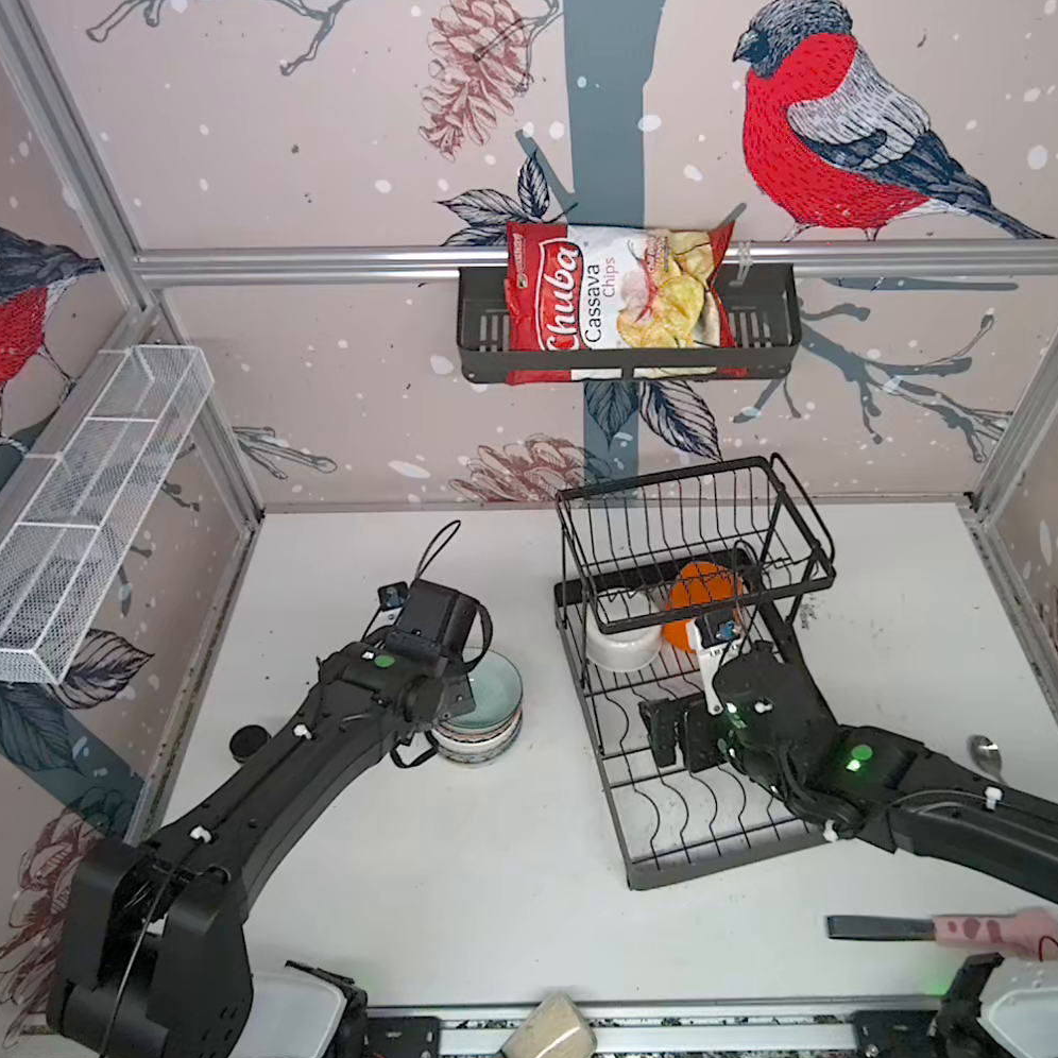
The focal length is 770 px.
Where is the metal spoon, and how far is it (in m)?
(986, 752), 0.941 m
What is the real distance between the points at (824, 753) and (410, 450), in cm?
81.0
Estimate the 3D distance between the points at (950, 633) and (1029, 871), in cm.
63.6
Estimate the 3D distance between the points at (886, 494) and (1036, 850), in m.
0.874
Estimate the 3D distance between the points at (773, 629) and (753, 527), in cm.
17.0
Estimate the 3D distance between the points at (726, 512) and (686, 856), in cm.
39.7
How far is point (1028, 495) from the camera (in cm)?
117.7
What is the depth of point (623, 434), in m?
1.189
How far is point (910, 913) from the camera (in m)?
0.837
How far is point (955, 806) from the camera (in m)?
0.528
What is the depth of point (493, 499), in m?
1.268
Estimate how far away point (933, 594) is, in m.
1.120
